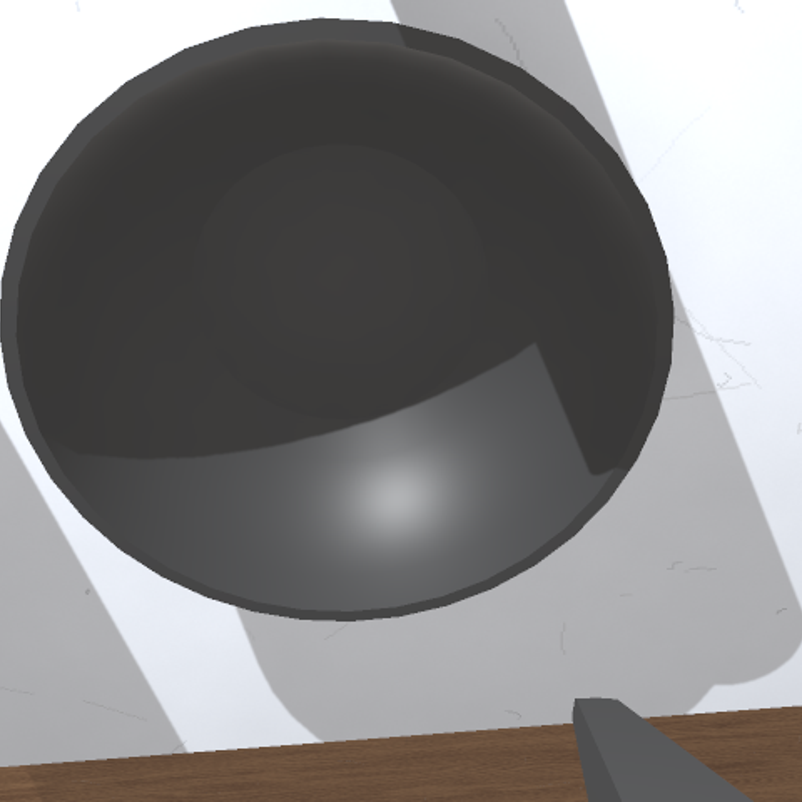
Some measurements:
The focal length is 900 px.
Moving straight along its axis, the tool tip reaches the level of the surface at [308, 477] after 89 millimeters.
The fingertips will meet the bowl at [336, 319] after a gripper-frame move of 9 millimeters right, 16 millimeters up and 98 millimeters forward.
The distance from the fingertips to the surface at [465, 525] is 86 millimeters.
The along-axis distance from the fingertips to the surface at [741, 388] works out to 101 millimeters.
